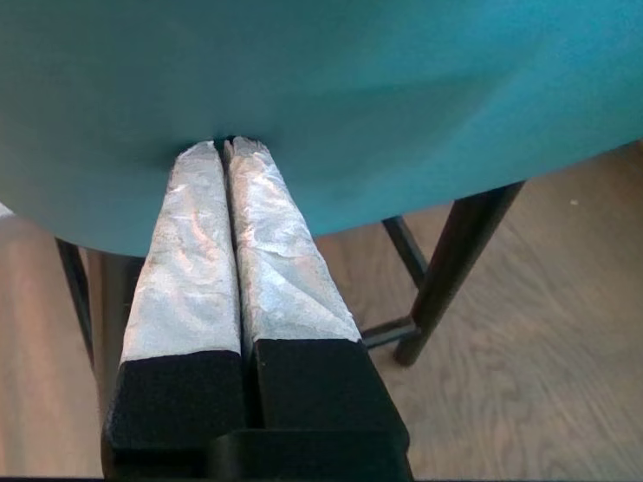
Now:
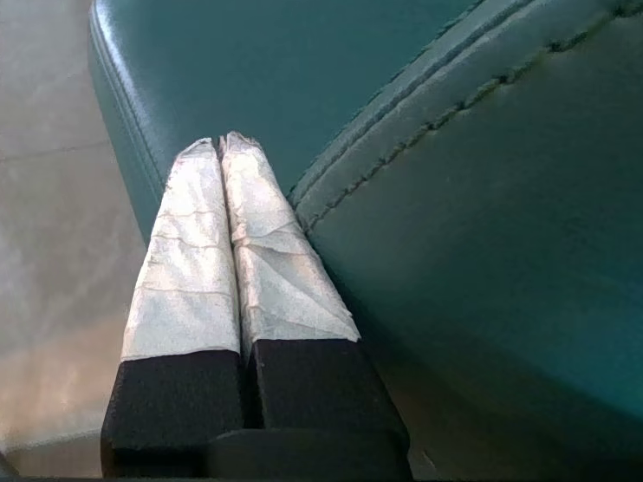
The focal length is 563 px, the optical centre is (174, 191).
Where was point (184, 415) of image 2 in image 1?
on the gripper
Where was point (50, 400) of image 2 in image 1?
out of view
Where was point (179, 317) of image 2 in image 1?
on the gripper
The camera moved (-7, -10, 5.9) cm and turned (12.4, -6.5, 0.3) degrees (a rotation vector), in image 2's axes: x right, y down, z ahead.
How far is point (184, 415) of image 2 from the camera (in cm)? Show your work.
Match in image 1: it moves with the camera, so can't triangulate
Depth ≈ 7.1 cm
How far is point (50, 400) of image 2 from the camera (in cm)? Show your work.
Match in image 1: out of view, so can't triangulate
Depth ≈ 77.3 cm
